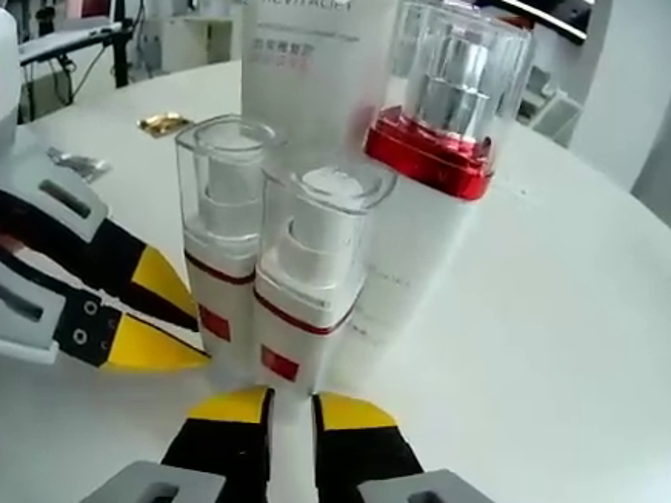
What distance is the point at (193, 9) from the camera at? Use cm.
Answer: Roughly 267.2 centimetres from the viewpoint.
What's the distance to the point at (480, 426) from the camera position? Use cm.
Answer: Approximately 15.5 centimetres.
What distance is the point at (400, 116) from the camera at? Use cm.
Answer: I'd say 8.8 centimetres.
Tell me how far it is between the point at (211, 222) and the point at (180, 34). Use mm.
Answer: The distance is about 3794 millimetres.
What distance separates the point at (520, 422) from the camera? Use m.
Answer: 0.158 metres from the camera.
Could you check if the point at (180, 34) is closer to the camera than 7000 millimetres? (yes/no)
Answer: Yes.
